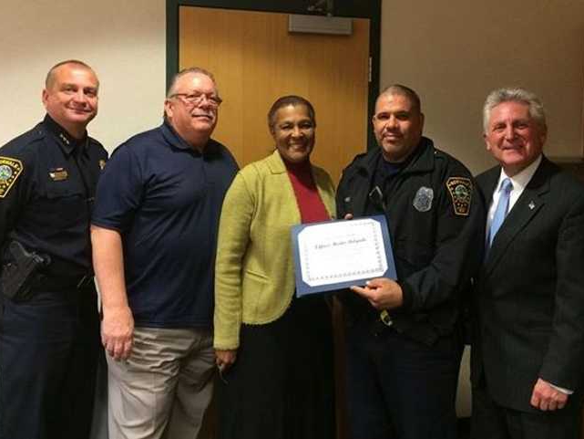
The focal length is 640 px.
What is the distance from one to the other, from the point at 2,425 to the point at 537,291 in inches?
66.3

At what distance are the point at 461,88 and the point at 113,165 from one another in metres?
1.69

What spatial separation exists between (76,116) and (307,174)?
2.51ft

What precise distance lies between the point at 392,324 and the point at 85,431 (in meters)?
1.20

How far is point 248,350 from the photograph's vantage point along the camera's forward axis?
2003 millimetres

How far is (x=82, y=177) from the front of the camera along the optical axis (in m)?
2.08

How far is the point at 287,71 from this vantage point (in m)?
2.67

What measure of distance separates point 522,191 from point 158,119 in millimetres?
1427

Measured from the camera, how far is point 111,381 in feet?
6.95

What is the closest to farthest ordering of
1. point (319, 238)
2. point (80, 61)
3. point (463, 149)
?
point (319, 238) < point (80, 61) < point (463, 149)

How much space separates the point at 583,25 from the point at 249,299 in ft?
7.22

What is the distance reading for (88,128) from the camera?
2.44 metres

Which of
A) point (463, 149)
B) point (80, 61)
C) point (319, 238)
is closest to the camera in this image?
point (319, 238)

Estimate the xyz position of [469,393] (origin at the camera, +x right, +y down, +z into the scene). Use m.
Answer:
(0.84, 0.82, 3.01)

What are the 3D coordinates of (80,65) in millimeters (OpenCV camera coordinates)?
(-691, -503, 2078)

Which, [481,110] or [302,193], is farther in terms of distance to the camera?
[481,110]

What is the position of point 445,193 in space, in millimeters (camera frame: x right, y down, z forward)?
(445, -74, 1845)

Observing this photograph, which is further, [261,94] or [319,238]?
[261,94]

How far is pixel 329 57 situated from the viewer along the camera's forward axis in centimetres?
272

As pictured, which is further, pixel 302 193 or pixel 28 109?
pixel 28 109

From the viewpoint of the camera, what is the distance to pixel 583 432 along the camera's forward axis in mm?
2637

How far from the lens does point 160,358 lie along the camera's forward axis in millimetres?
2038

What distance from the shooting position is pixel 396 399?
74.9 inches
